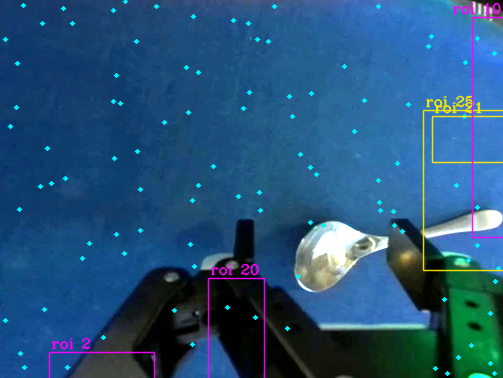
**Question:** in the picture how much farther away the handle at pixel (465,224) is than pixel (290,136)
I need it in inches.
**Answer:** 2.4

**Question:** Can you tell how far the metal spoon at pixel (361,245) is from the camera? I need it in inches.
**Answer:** 7.9

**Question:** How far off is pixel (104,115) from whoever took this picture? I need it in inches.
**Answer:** 5.8

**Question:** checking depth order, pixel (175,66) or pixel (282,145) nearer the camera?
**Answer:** pixel (175,66)

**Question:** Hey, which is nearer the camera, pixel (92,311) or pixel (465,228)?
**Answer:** pixel (92,311)

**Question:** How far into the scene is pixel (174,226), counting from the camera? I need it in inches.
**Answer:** 6.4

